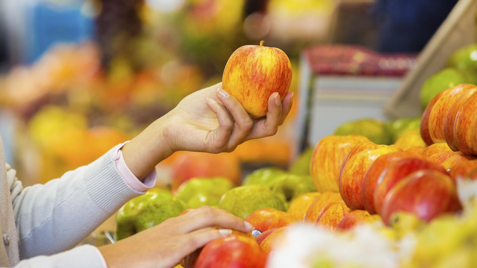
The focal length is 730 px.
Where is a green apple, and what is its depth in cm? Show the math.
Location: (147, 212)
Edges: (116, 226), (177, 198)
Span in the image = sqrt((177 - 116)**2 + (226 - 198)**2) = 67 px
True span ~ 7.9 cm
Depth = focal length * true span / span in the image = 730 * 7.9 / 67 = 86.1 cm
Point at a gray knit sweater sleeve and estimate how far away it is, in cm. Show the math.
Location: (67, 211)
Edges: (18, 245), (119, 175)
Span in the image = sqrt((119 - 18)**2 + (245 - 175)**2) = 123 px
True span ~ 14.0 cm
Depth = focal length * true span / span in the image = 730 * 14.0 / 123 = 83.1 cm
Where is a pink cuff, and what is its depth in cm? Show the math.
Location: (130, 174)
Edges: (112, 153), (150, 188)
Span in the image = sqrt((150 - 112)**2 + (188 - 153)**2) = 52 px
True span ~ 5.7 cm
Depth = focal length * true span / span in the image = 730 * 5.7 / 52 = 80.0 cm
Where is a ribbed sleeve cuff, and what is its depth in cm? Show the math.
Location: (107, 183)
Edges: (97, 159), (118, 208)
Span in the image = sqrt((118 - 97)**2 + (208 - 159)**2) = 53 px
True span ~ 6.0 cm
Depth = focal length * true span / span in the image = 730 * 6.0 / 53 = 82.6 cm
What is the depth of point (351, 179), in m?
0.634
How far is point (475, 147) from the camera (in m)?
0.611
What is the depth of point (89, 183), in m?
0.813
